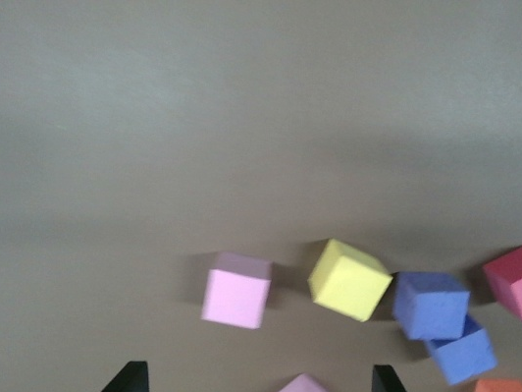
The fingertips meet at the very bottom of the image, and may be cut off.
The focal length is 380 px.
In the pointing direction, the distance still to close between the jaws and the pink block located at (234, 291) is 24cm.
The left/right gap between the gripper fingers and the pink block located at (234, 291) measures 4cm left.
